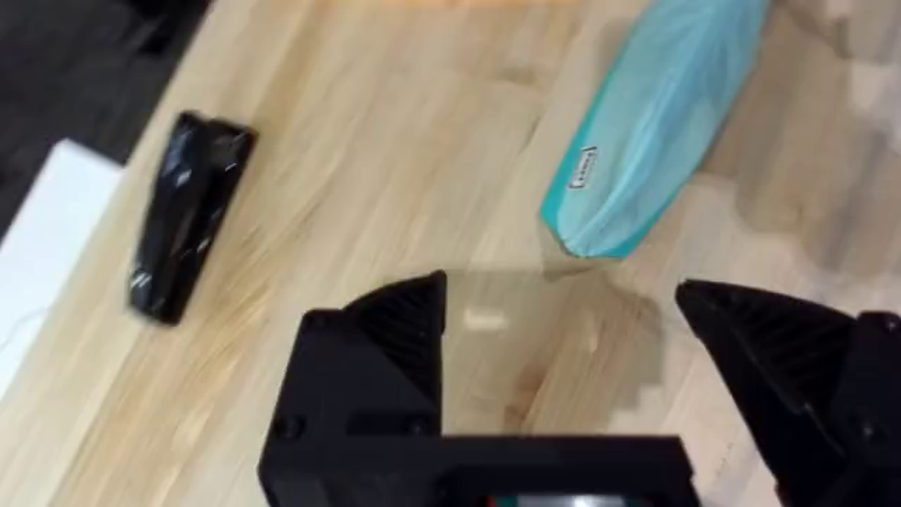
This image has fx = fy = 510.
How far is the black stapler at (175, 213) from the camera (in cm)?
41.2
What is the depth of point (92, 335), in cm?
44.5
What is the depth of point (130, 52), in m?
1.517
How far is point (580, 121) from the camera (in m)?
0.418
